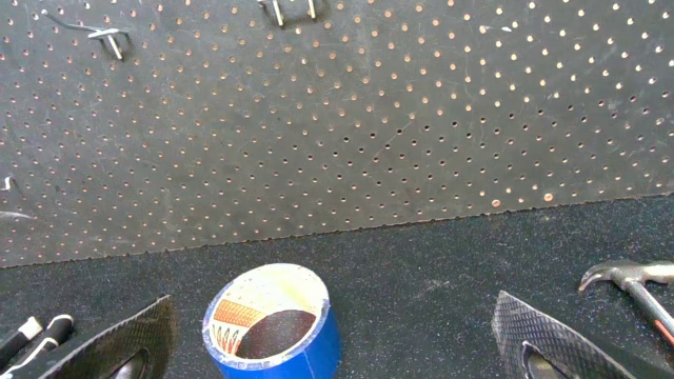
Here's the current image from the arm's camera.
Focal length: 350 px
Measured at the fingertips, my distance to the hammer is 27.1 centimeters.
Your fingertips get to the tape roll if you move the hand 5.5 centimeters left, 15.6 centimeters down and 11.5 centimeters forward.
